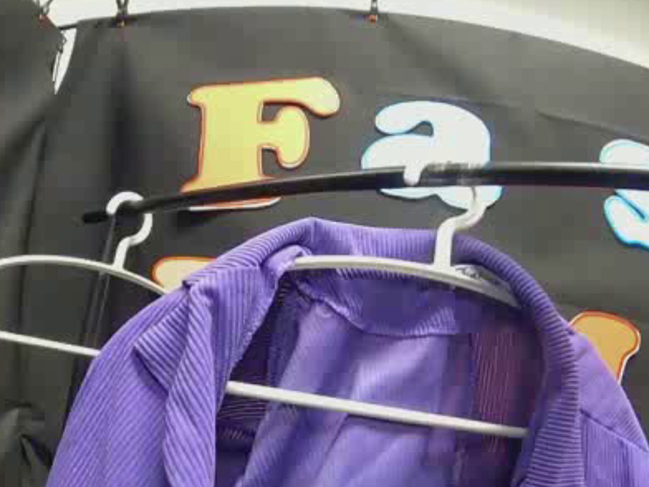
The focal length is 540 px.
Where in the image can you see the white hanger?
[388, 413]

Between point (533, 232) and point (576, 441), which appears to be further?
point (533, 232)

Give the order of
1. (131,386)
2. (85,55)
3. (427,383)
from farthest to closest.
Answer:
(85,55) → (427,383) → (131,386)

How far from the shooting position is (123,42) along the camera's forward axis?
1064 mm

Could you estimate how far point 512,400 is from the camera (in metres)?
0.33

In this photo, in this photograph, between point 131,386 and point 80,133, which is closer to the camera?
point 131,386

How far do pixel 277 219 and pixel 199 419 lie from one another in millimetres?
651

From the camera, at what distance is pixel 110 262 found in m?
0.53

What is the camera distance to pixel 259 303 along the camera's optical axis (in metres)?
0.27

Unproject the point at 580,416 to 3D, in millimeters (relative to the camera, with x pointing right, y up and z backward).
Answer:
(175, -112, -306)

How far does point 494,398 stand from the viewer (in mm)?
331

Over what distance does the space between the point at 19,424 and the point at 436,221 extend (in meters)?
0.83

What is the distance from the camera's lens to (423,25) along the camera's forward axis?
103.3cm

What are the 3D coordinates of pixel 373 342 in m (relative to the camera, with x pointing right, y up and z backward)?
(0.030, -0.065, -0.314)

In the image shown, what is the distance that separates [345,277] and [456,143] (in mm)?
670

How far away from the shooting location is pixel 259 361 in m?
0.29

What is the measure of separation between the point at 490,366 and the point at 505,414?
0.125 ft

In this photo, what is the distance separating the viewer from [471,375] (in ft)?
1.09
